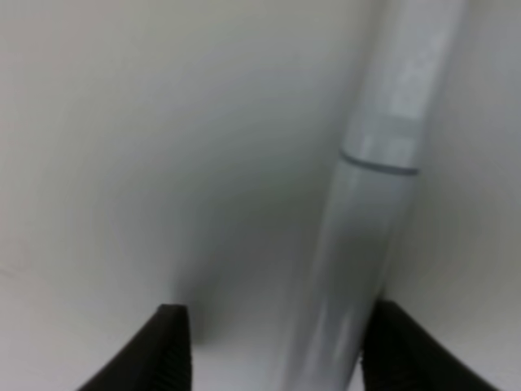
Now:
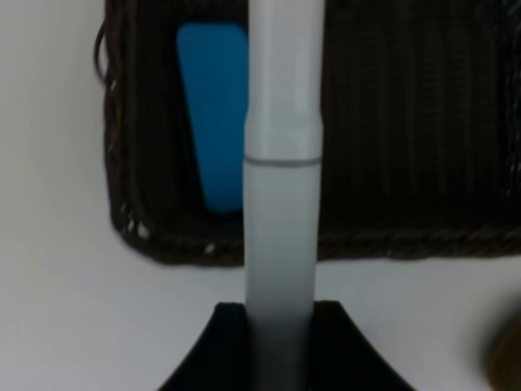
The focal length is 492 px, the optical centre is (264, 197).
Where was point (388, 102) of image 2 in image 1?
out of view
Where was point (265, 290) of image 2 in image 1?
moved
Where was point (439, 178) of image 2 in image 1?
out of view
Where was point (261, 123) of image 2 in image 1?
moved
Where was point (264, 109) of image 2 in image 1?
moved
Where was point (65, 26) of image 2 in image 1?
out of view
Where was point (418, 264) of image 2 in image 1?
out of view
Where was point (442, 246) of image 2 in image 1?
out of view
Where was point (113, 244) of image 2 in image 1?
out of view
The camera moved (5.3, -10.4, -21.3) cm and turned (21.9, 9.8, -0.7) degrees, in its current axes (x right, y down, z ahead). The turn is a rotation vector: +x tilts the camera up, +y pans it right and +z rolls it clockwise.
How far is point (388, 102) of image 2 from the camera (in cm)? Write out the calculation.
In image 1: out of view, so can't triangulate
Depth ≈ 33.4 cm
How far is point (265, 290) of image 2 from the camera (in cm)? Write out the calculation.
In image 1: it moved, so can't triangulate
Depth ≈ 10.4 cm
